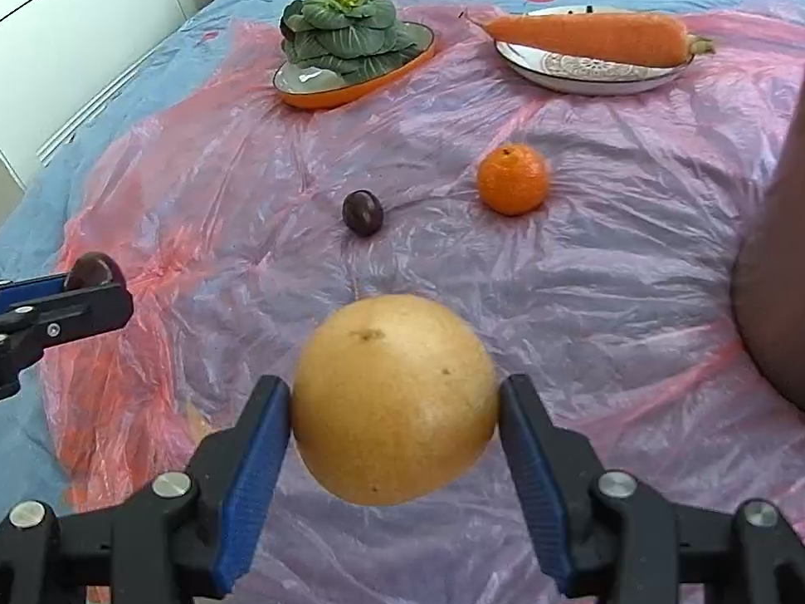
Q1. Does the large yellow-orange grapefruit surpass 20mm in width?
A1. yes

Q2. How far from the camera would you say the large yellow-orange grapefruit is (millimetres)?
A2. 102mm

